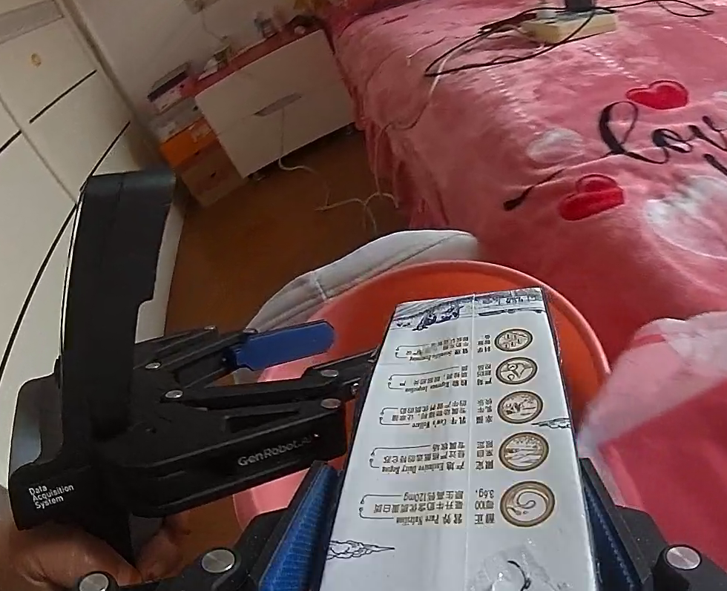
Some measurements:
Tell me the distance between the camera and the white milk carton @ (475, 479). Answer: 0.087m or so.
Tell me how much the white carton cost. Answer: Can't tell from the photo
How far away from the viewer does point (382, 501) sit? Answer: That's 0.090m.
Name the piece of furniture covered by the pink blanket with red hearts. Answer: A bed
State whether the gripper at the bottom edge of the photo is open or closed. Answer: Closed around a carton
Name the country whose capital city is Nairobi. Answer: Kenya
